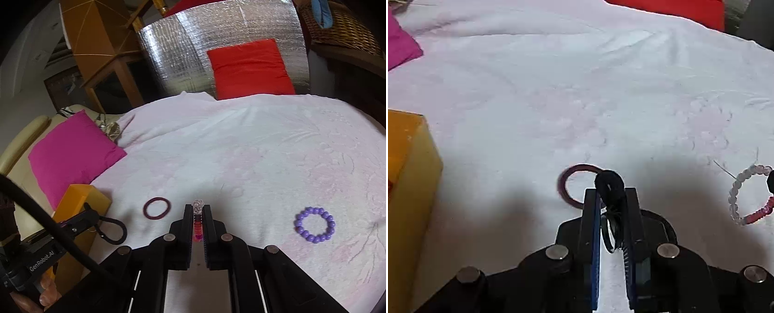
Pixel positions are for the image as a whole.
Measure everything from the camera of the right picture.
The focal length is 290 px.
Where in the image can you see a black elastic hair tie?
[610, 182]

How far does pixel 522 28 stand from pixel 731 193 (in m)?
0.41

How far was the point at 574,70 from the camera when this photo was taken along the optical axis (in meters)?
0.38

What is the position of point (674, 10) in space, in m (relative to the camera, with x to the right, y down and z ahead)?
(0.256, -0.402, 0.678)

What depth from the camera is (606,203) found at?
0.405ft

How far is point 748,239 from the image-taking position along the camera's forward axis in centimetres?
23.1

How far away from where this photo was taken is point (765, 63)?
0.54m

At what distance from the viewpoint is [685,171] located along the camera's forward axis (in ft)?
0.93

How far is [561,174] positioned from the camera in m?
0.26

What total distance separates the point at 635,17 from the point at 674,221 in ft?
1.53

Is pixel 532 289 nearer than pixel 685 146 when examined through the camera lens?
Yes

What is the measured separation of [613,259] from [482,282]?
0.16 meters

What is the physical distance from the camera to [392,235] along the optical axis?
0.14 metres

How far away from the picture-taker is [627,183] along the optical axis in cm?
26.4

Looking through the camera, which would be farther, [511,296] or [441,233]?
[441,233]

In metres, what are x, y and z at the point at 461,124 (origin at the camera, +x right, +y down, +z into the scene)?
(-0.127, -0.031, 0.282)

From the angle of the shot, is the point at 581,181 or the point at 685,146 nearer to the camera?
the point at 581,181

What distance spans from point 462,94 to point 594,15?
31.5 cm
